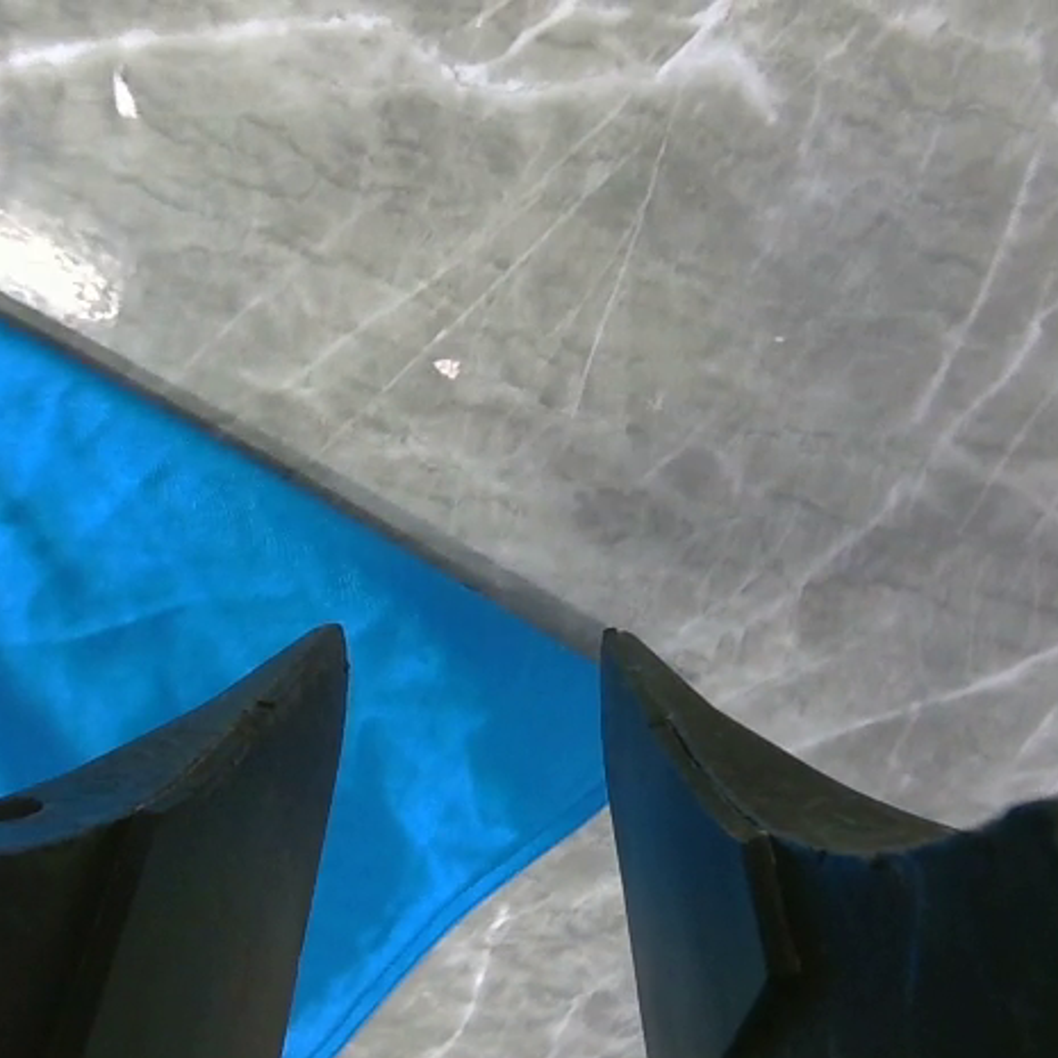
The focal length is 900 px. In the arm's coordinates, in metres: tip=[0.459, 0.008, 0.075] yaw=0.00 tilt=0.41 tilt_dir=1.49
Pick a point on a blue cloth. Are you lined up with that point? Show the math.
Blue cloth: at (14, 567)
Spot straight below the gripper: (469, 504)
Error right in the picture ≈ -0.105 m
Error up in the picture ≈ -0.013 m
Picture right, in the arm's axes = (cos(yaw), sin(yaw)) = (cos(0.00), sin(0.00)) = (1.000, 0.000)
Picture up, in the arm's axes = (-sin(yaw), cos(yaw)) = (0.000, 1.000)
Move = error right × picture right + error up × picture up = -0.105 × (1.000, 0.000) + (-0.013) × (0.000, 1.000) = (-0.105, -0.013) m
Goal = tip + move = (0.459, 0.008) + (-0.105, -0.013) = (0.354, -0.005) m
Length of the move = √((-0.105)² + (-0.013)²) = 0.106 m
Lined up (within 0.02 m)? 0.106 ≥ 0.02, so no
